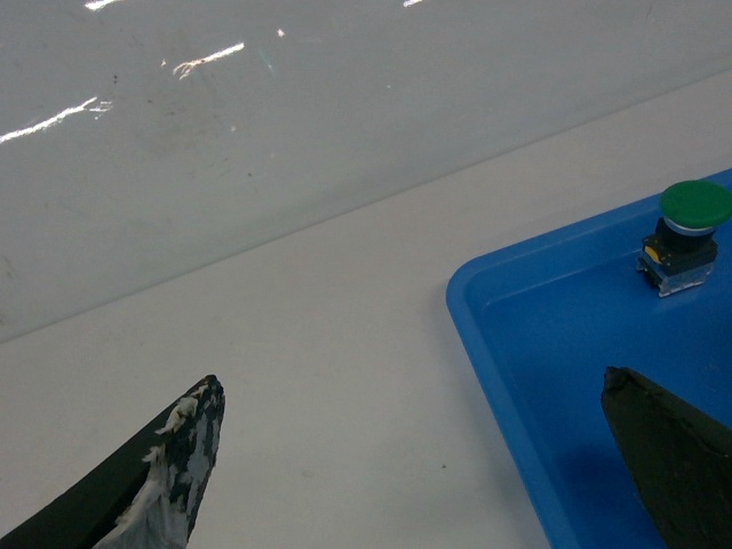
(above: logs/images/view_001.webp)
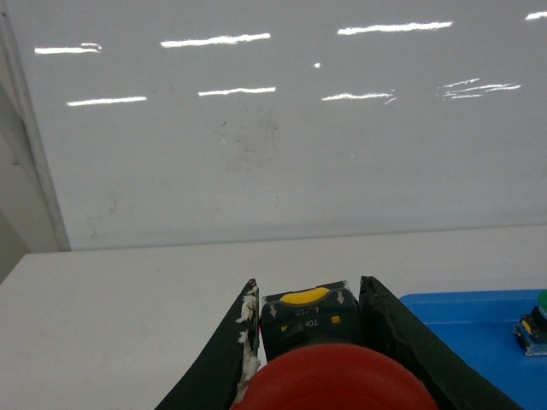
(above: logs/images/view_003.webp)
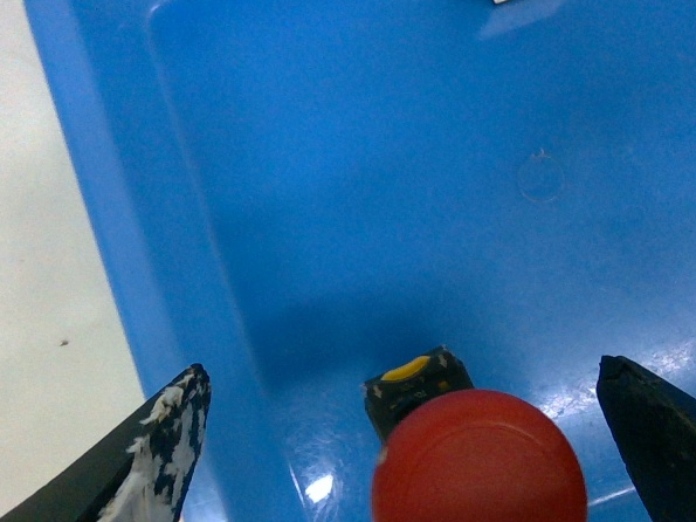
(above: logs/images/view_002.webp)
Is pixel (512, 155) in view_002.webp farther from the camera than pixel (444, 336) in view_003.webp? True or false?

False

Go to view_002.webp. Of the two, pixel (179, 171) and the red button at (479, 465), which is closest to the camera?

The red button at (479, 465)

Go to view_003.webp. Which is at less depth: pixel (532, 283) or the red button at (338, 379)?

The red button at (338, 379)

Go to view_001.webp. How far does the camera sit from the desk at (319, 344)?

37.9 cm

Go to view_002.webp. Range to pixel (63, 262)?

17.0 cm

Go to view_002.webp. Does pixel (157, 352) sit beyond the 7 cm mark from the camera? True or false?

True

